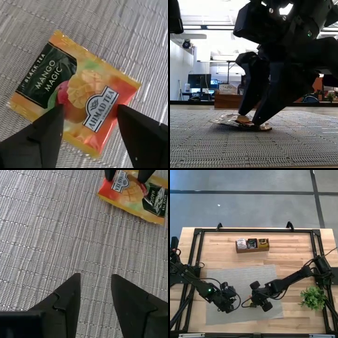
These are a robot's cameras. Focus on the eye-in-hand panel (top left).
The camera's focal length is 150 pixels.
**Where is the flat tea sachet at (72, 91) left-right relative to the gripper fingers, and how far (inches)?**
Left 0.6 inches

**Report the depth value at the flat tea sachet at (72, 91).
(A) 2.8 inches
(B) 4.3 inches**
(B)

**In the wrist-mounted camera's frame, is an up or a down shift needed to point at the flat tea sachet at (72, 91)?
(A) down
(B) up**
(B)

